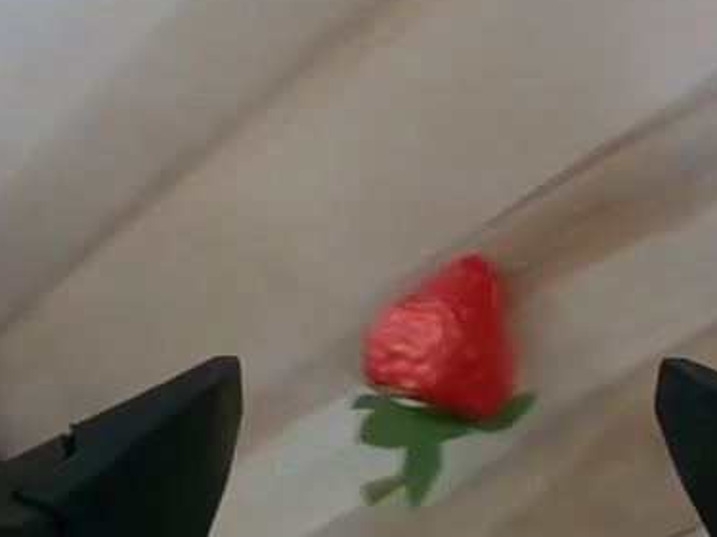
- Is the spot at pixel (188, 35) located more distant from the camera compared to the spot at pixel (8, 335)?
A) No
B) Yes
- A
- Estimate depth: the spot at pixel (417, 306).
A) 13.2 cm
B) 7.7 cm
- A
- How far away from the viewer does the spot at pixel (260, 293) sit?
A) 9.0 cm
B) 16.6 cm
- B
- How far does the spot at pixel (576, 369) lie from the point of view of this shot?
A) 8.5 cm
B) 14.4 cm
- B
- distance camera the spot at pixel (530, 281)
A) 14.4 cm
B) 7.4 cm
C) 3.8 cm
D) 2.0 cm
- A
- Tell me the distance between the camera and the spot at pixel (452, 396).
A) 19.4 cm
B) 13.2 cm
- B
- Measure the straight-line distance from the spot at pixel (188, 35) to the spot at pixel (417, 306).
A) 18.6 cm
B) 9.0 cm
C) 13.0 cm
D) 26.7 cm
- B
